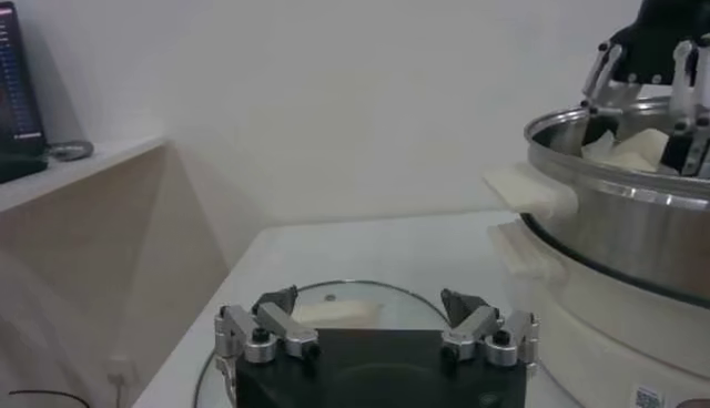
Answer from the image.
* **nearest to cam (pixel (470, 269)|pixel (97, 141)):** pixel (470, 269)
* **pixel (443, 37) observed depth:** 0.581 m
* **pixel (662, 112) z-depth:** 0.368 m
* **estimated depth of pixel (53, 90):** 0.685 m
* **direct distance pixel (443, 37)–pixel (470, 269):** 0.367 m
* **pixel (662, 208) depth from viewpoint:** 0.201 m
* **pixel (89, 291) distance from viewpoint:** 0.857 m
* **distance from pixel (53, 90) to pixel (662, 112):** 0.950 m
